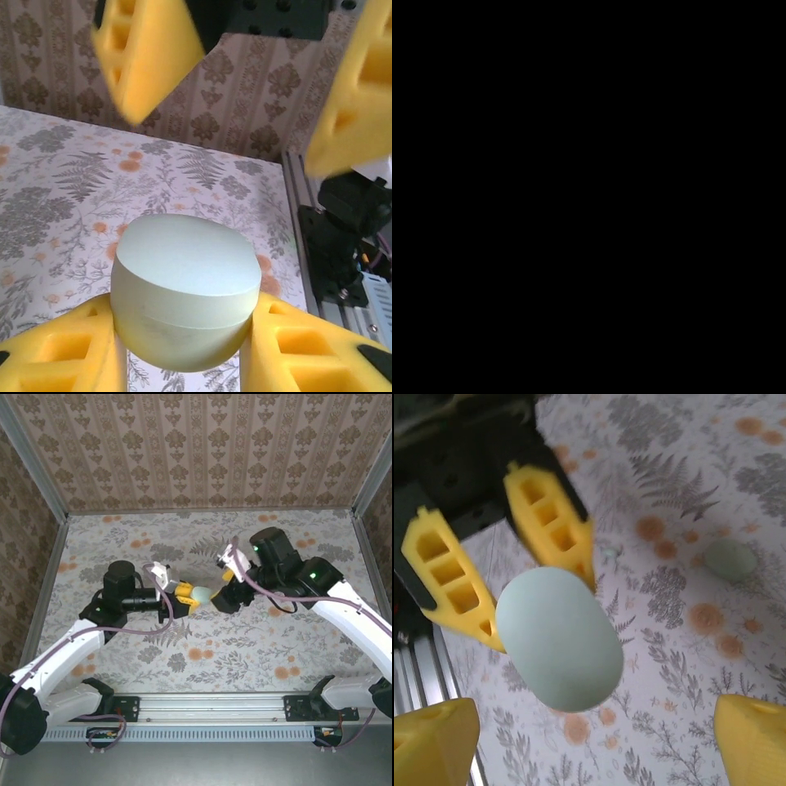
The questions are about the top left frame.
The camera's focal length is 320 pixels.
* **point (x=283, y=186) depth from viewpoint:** 0.641 metres
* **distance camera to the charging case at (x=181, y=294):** 0.067 metres
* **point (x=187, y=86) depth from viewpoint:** 0.699 metres
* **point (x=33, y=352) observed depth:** 0.060 metres
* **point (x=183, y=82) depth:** 0.697 metres
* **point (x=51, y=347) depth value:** 0.066 metres
